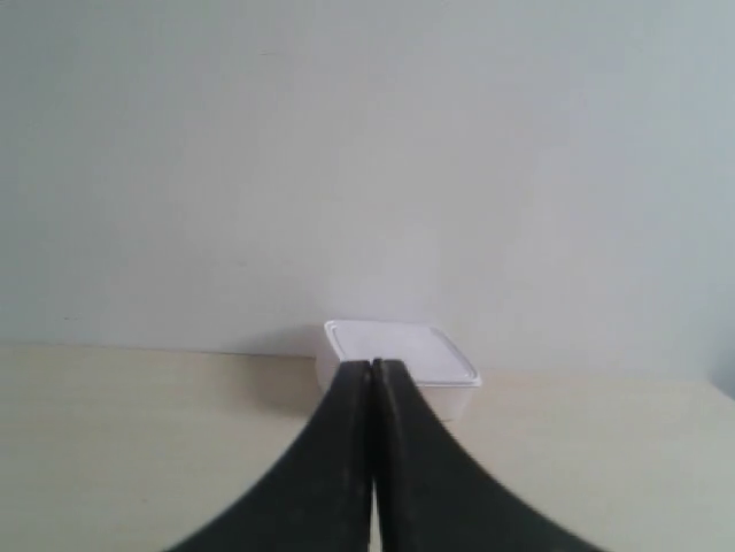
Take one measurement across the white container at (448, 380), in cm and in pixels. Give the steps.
Real span ≈ 19.8 cm
Edge pixels: (320, 345), (480, 384)
Apparent span = √((480 - 320)² + (384 - 345)²) = 165 px
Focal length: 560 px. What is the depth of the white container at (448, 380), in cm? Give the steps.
Distance = focal length · real span / apparent span = 560 · 19.8 / 165 = 67.2 cm
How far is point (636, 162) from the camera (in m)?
0.726
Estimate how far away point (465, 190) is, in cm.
67.8
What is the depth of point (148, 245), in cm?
60.5
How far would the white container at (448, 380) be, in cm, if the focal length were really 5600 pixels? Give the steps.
Distance = focal length · real span / apparent span = 5600 · 19.8 / 165 = 672.0 cm
